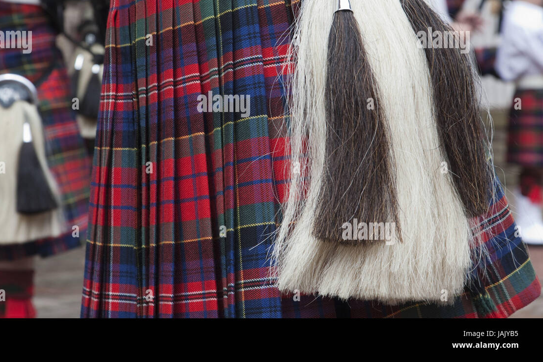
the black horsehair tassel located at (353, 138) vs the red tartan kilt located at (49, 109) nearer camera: black horsehair tassel
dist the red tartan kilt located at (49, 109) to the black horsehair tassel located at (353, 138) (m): 1.12
